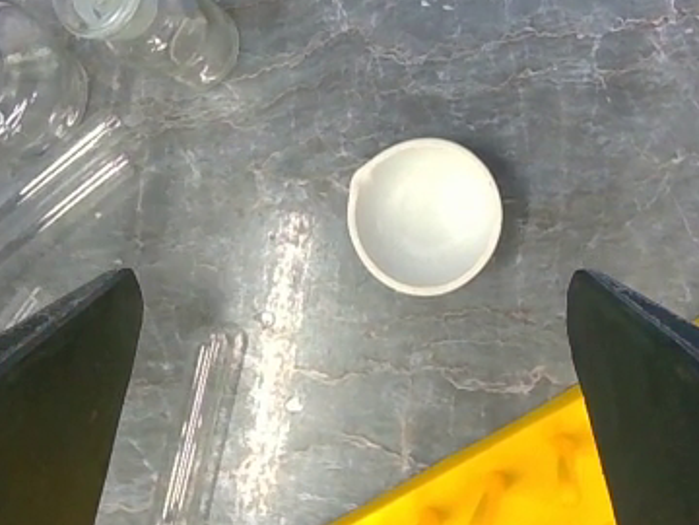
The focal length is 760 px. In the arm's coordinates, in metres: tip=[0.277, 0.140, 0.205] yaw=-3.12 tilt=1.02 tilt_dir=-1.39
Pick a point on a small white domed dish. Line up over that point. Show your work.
Small white domed dish: at (424, 199)
Spot straight below the gripper: (459, 283)
Offset right in the picture ~ -0.015 m
Offset up in the picture ~ 0.035 m
Picture right, in the arm's axes = (cos(yaw), sin(yaw)) = (cos(-3.12), sin(-3.12)) = (-1.000, -0.022)
Picture up, in the arm's axes = (-sin(yaw), cos(yaw)) = (0.022, -1.000)
Move = offset right * picture right + offset up * picture up = -0.015 * (-1.000, -0.022) + 0.035 * (0.022, -1.000) = (0.016, -0.035) m
Target = tip + move = (0.277, 0.140) + (0.016, -0.035) = (0.293, 0.105) m
Length of the move = sqrt(0.016**2 + (-0.035)**2) = 0.038 m
Already lined up (within 0.02 m)? 0.038 >= 0.02, so no
